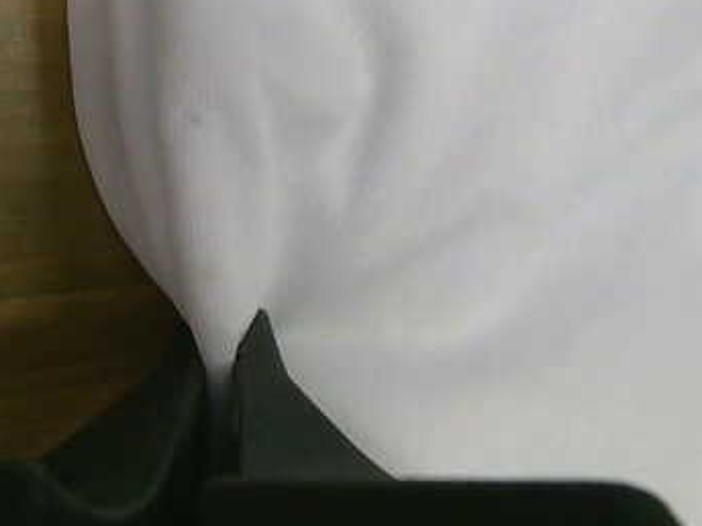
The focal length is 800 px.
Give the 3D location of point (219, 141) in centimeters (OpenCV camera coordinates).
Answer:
(-2.1, -2.0, 12.6)

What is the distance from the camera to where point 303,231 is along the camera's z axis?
141 mm

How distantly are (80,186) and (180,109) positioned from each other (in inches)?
0.96

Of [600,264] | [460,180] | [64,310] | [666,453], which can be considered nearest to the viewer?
[64,310]

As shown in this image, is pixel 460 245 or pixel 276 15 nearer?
pixel 276 15

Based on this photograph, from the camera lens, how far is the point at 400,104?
14.9 centimetres

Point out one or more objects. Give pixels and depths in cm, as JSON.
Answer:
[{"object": "cloth", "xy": [482, 117], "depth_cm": 16.2}]

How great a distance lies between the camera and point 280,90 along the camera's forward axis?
0.133m

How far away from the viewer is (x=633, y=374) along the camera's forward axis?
0.660 feet

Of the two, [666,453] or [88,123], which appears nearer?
[88,123]

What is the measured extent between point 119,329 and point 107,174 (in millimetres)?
29

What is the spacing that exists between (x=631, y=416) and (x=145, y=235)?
13.1 centimetres

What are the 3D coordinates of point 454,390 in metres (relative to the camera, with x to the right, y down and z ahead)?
(0.021, 0.026, 0.170)

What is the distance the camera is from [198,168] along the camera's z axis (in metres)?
0.125

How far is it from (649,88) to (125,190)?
124 millimetres

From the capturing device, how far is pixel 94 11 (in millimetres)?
122

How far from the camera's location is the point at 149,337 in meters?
0.146

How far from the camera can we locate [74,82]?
0.127 metres
